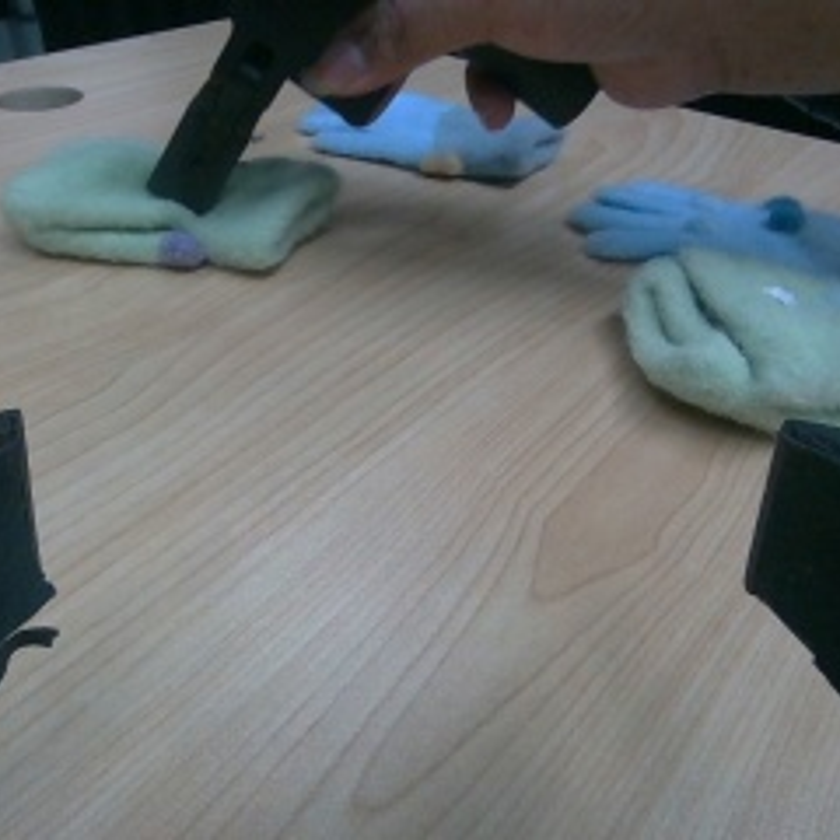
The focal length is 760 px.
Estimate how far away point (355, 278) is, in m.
0.270
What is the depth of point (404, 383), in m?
0.221
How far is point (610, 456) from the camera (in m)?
0.196
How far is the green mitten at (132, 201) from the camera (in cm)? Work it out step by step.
Physical size ≈ 11.5 cm
Endpoints: (5, 189), (322, 221)
Apparent size = sqrt((322 - 5)^2 + (221 - 189)^2) = 319 px
Distance from the camera = focal length * physical size / apparent size = 760 * 11.5 / 319 = 27.4 cm
